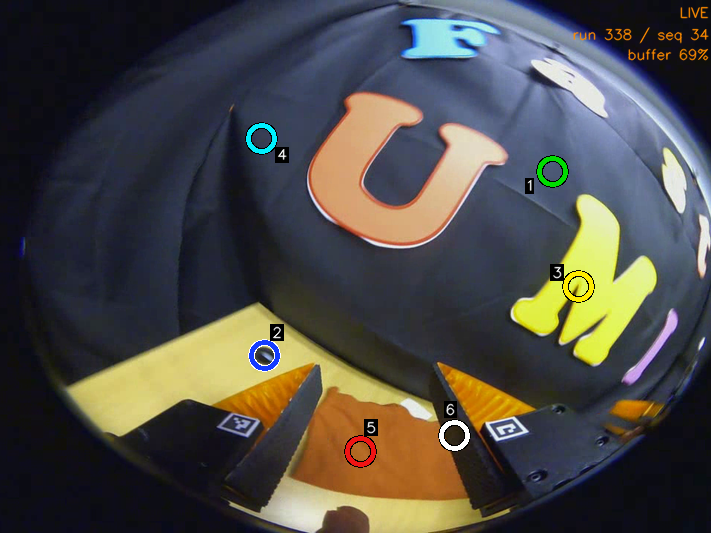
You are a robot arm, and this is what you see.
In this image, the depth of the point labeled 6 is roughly 7.2 centimeters.
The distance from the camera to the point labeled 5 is 34.2 centimeters.
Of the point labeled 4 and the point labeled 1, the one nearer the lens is the point labeled 1.
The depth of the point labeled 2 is 50.0 centimeters.
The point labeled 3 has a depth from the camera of 30.0 centimeters.
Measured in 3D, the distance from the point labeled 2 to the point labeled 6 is 52.5 centimeters.
